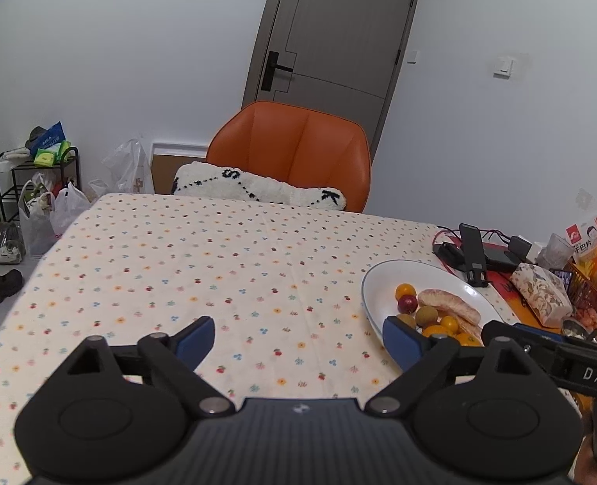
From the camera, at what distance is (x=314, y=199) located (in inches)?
29.80

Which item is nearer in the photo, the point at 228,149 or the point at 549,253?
the point at 549,253

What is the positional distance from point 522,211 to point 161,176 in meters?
1.750

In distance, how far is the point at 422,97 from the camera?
1.355 meters

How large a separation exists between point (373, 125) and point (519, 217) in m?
1.171

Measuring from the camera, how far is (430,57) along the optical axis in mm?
1255

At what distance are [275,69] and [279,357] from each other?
1.598 m

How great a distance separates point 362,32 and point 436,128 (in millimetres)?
759

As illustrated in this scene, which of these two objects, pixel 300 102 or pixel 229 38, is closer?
pixel 229 38

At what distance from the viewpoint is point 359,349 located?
0.279m

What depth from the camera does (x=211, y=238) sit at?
39.3 cm

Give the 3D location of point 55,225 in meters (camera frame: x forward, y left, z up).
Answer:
(1.048, 1.183, 0.093)

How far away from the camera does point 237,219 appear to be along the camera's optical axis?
459mm

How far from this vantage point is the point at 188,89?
1.384m

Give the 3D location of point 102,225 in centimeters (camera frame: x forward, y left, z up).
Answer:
(35.7, 28.7, 2.7)

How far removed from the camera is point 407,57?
144.3cm

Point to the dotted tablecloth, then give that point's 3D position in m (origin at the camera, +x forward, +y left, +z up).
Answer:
(225, 271), at (0.338, 0.087, -0.035)

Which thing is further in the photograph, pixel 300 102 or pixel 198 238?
pixel 300 102
